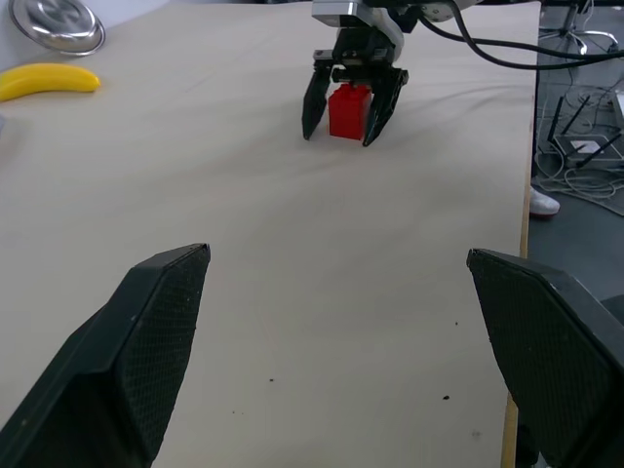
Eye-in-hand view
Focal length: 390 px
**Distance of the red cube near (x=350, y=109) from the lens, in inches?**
13.9

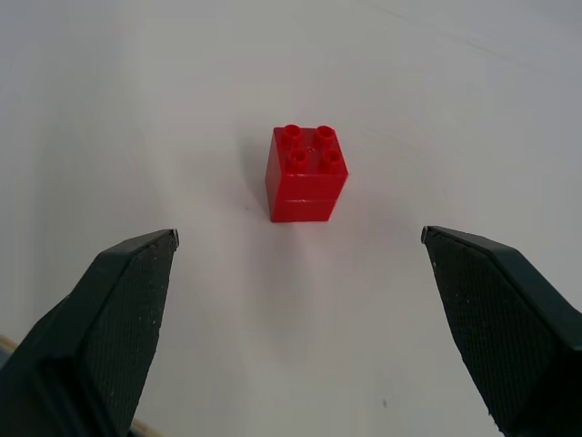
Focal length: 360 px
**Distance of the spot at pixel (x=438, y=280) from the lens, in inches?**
3.8

